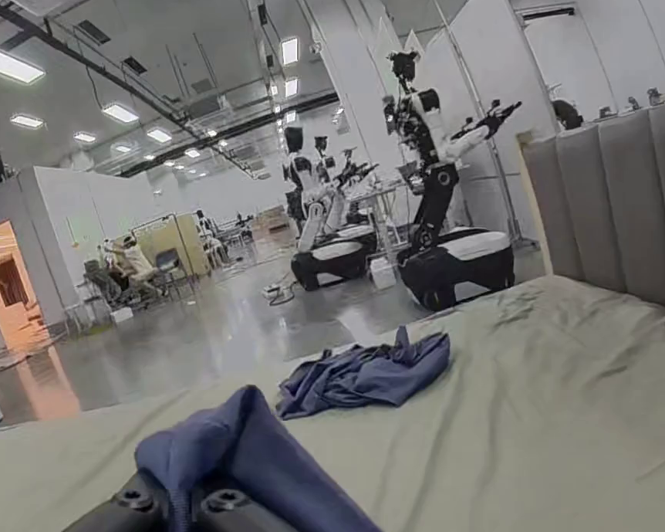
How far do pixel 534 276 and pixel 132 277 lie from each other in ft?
19.420

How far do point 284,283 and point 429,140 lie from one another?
265.4cm

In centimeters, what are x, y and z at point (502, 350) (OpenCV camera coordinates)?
(34.1, 15.5, 83.2)

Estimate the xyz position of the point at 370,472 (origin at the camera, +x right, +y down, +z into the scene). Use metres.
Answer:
(0.068, 0.278, 0.574)

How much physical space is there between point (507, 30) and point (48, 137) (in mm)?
7930

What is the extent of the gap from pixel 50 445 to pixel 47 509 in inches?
14.27

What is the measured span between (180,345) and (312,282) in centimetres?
140.8

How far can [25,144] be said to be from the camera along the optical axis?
6.755 m

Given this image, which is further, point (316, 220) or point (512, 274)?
point (316, 220)

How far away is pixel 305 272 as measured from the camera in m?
4.314

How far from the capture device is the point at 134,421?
0.929m

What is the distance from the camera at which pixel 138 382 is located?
2.985m

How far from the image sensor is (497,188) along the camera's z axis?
369.0 cm

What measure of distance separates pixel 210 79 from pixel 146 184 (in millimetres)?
2513

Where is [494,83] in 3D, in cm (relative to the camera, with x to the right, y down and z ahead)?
(125.2, -128.3, 299.1)

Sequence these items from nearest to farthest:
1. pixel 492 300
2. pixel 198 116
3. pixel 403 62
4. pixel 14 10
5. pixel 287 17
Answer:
pixel 492 300
pixel 403 62
pixel 14 10
pixel 287 17
pixel 198 116

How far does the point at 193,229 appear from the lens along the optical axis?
24.065 feet

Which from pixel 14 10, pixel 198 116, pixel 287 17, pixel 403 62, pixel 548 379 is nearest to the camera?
pixel 548 379

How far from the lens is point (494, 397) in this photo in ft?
2.234

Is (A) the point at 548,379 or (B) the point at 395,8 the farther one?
(B) the point at 395,8

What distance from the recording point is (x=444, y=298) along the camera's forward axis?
265.0cm

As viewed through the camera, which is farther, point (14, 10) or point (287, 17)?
point (287, 17)

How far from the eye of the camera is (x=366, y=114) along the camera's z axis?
6.213 meters
